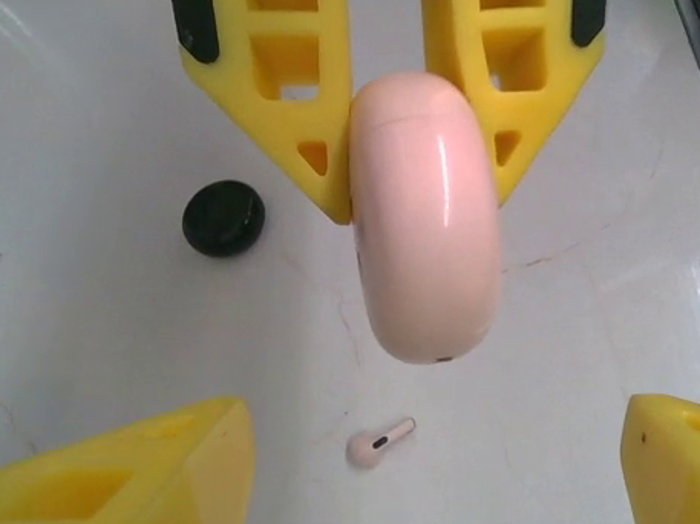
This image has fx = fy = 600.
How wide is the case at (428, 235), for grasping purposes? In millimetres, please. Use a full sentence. Side to side, the width of the case at (428, 235) is about 22mm.
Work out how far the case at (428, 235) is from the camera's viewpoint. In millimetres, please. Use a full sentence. The case at (428, 235) sits 82mm from the camera.
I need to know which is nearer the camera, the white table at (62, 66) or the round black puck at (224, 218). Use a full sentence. Comparing how far the white table at (62, 66) and the round black puck at (224, 218) are from the camera, the nearer is the round black puck.
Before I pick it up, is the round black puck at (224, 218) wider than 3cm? yes
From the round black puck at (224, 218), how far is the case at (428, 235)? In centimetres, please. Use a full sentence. The round black puck at (224, 218) and the case at (428, 235) sit about 29.6cm from each other.
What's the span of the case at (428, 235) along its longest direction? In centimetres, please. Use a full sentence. Taking its longest dimension, the case at (428, 235) measures about 4.5cm.
